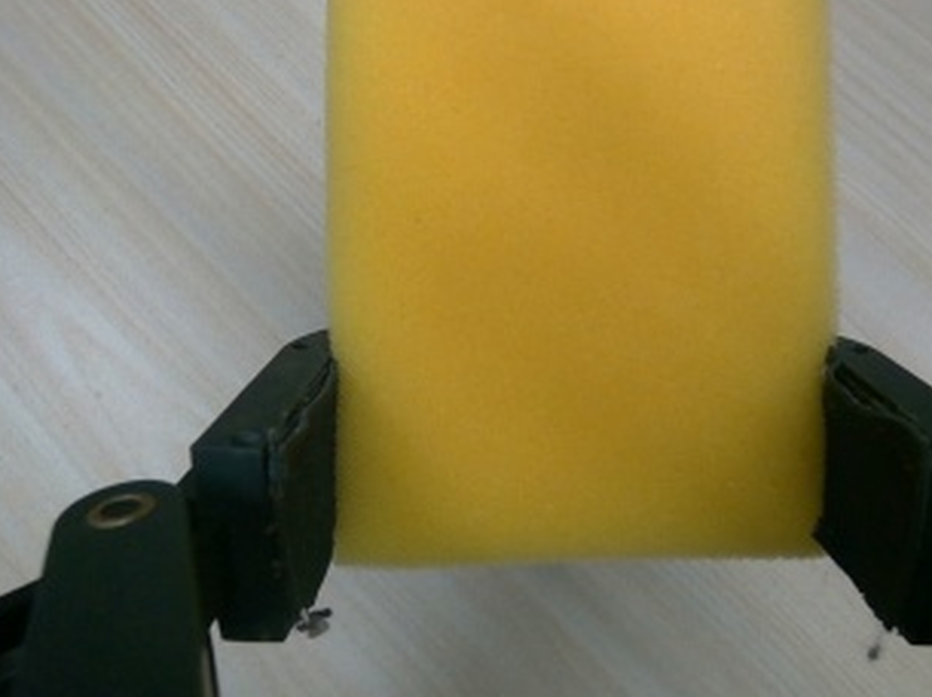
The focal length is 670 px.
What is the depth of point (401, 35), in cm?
8.8
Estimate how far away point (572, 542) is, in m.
0.090
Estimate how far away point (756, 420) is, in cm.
8.8
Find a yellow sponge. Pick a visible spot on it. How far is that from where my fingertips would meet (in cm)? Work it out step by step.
Where the fingertips would meet: pixel (567, 368), depth ≈ 11.2 cm
Yellow sponge: pixel (582, 154), depth ≈ 8.8 cm
Ahead = object depth - fingertip depth = 8.8 - 11.2 = -2.4 cm
Right of the fingertips ≈ 0.0 cm
Down from the fingertips ≈ -3.0 cm
Straight-line distance = √(ahead² + right² + down²) = √((-2.4)² + 0.0² + (-3.0)²) = 3.8 cm
